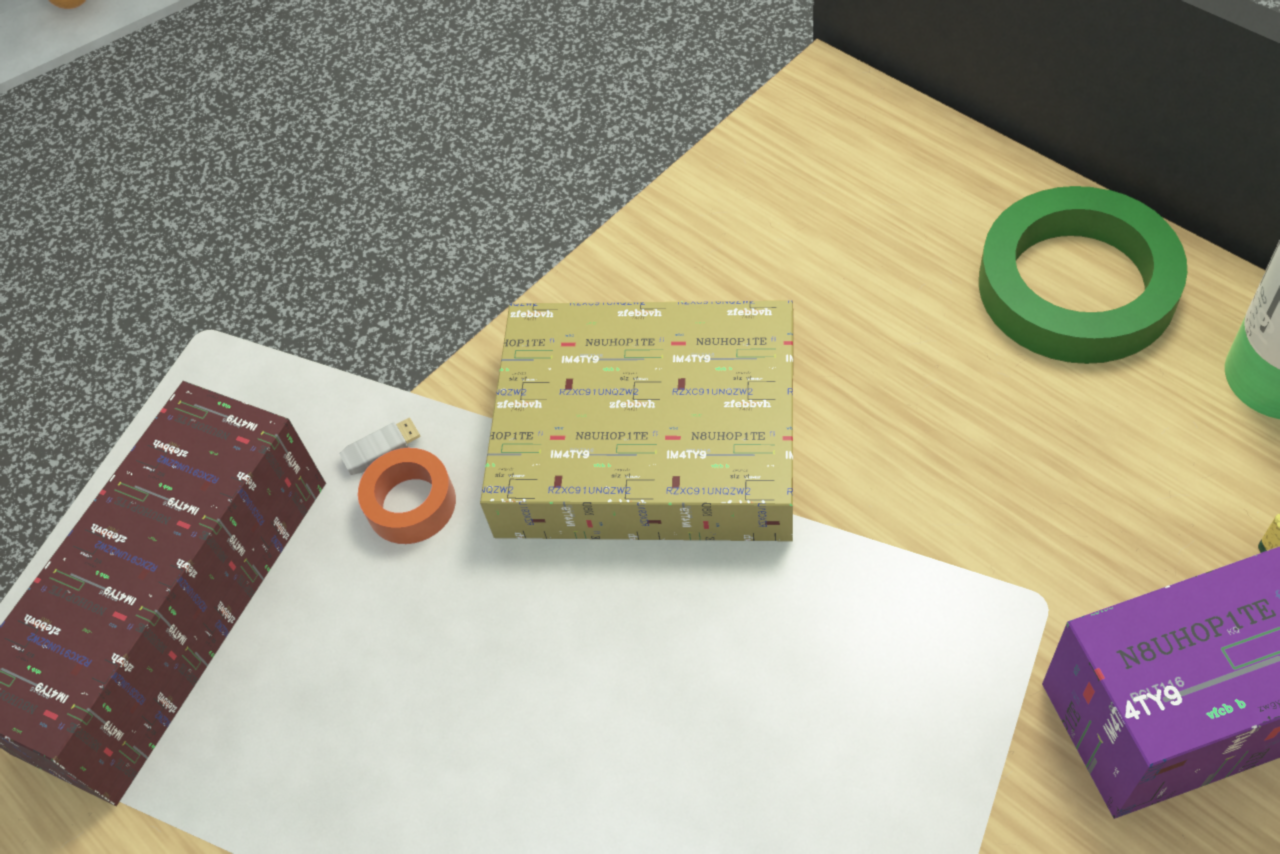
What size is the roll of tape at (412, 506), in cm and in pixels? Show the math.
Real size ~ 5.4 cm
Endpoints: (386, 453), (428, 538)
Apparent size = sqrt((428 - 386)**2 + (538 - 453)**2) = 95 px
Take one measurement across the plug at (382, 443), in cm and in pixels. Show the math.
Real size ~ 4.4 cm
Endpoints: (345, 464), (414, 426)
Apparent size = sqrt((414 - 345)**2 + (464 - 426)**2) = 79 px
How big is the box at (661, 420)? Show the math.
Real size ~ 16.0 cm
Endpoints: (492, 420), (792, 420)
Apparent size = 792 - 492 = 300 px
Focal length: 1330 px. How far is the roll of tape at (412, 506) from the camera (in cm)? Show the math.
Distance from the camera = focal length * real size / apparent size = 1330 * 5.4 / 95 = 75.6 cm
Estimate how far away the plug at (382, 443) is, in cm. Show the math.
Distance from the camera = focal length * real size / apparent size = 1330 * 4.4 / 79 = 74.1 cm
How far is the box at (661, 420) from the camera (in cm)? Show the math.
Distance from the camera = focal length * real size / apparent size = 1330 * 16.0 / 300 = 70.9 cm
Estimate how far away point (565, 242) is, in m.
1.758
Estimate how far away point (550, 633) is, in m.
0.689
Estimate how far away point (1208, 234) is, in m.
0.795
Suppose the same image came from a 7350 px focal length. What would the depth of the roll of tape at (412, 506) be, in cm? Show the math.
Distance from the camera = focal length * real size / apparent size = 7350 * 5.4 / 95 = 417.8 cm
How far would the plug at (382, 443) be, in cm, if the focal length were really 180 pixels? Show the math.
Distance from the camera = focal length * real size / apparent size = 180 * 4.4 / 79 = 10.0 cm
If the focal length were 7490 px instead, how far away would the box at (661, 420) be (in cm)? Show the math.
Distance from the camera = focal length * real size / apparent size = 7490 * 16.0 / 300 = 399.5 cm
